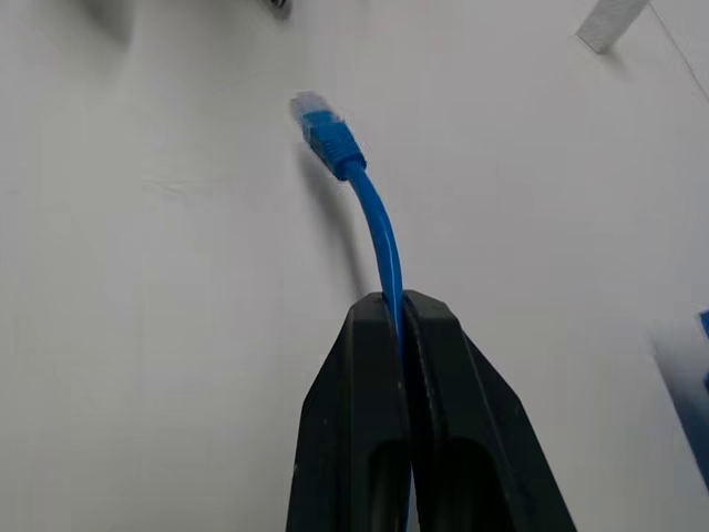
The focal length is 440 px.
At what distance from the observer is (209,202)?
0.143 metres

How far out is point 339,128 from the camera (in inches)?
4.90

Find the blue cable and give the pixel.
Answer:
(377, 228)

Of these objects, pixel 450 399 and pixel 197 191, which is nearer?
pixel 450 399

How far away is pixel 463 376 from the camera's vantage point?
6.7 centimetres

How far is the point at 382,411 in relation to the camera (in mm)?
62

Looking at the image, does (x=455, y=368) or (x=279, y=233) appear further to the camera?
(x=279, y=233)

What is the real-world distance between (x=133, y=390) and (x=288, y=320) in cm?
4.5

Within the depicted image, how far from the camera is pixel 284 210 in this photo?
0.148 metres

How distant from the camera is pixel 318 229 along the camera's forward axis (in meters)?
0.148

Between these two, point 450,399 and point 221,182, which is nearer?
point 450,399

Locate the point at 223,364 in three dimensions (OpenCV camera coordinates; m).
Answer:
(-0.035, 0.027, 0.121)

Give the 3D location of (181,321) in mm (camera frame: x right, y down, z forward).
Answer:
(-48, 16, 124)

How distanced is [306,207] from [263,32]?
0.296ft

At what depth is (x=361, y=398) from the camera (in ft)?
0.206

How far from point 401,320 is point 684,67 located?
13.49 inches

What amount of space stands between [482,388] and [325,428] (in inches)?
0.96

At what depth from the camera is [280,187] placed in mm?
152
